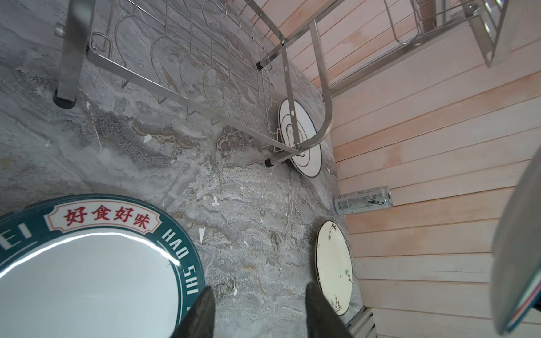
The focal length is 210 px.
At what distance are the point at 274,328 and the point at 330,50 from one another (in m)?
0.73

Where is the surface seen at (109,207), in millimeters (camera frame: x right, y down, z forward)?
(-151, 33, 185)

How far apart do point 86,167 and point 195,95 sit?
0.596 ft

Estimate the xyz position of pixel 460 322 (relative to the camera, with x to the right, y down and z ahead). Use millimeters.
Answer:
(489, 372, 545)

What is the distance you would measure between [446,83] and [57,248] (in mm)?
906

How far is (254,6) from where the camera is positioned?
0.39 meters

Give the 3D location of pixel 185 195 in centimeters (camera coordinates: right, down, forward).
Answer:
(-11.4, 3.3, 26.8)

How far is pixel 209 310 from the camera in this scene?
7.9 centimetres

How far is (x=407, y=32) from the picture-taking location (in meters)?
0.68

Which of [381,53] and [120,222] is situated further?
[381,53]

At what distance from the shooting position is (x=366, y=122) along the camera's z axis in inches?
30.49

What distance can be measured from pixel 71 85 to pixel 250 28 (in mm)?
450

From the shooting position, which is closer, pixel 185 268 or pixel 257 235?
pixel 185 268

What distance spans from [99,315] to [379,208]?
599 millimetres

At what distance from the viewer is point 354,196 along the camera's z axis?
1.993ft

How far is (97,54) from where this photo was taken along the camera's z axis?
0.501 ft

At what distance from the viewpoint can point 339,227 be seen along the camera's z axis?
24.73 inches

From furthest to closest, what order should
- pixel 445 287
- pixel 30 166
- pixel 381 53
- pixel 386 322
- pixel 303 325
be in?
1. pixel 381 53
2. pixel 386 322
3. pixel 445 287
4. pixel 303 325
5. pixel 30 166

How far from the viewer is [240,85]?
1.406 ft

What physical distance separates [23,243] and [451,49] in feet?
3.17

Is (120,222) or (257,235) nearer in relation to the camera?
(120,222)

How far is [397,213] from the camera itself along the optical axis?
670mm

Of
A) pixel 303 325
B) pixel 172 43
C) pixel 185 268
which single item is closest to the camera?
pixel 185 268
